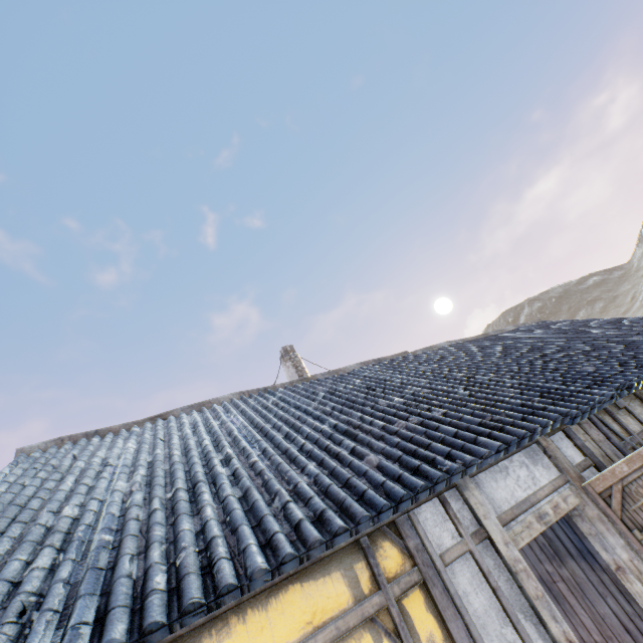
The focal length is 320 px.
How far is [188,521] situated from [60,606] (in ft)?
2.60

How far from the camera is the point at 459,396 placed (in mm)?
4391

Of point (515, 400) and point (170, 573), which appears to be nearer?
point (170, 573)

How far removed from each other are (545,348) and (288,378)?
7399 millimetres

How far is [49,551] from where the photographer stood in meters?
2.39

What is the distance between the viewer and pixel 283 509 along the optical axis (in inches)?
97.3

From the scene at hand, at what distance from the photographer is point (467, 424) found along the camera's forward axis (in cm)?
342

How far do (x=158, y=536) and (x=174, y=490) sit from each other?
2.25ft

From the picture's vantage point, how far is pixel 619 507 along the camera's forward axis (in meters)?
3.32

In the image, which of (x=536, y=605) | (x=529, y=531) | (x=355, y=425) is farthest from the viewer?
(x=355, y=425)

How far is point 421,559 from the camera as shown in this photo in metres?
2.69

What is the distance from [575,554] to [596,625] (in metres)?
0.88

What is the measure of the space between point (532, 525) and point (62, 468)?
537 cm

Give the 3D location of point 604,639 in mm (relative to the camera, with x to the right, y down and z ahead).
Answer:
(3622, 4072, 4117)

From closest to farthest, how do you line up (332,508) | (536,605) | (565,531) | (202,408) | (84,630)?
(84,630) → (332,508) → (536,605) → (565,531) → (202,408)

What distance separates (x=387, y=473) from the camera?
2.78 meters

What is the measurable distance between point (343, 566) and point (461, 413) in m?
2.18

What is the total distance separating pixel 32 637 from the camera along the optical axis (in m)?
1.66

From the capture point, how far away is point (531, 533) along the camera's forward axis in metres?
3.06

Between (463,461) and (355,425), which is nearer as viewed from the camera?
(463,461)

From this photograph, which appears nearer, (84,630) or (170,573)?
(84,630)

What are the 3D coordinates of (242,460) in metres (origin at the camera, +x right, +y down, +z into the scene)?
(-0.87, 1.53, 3.54)

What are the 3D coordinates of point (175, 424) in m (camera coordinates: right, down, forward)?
(-2.41, 1.70, 5.30)
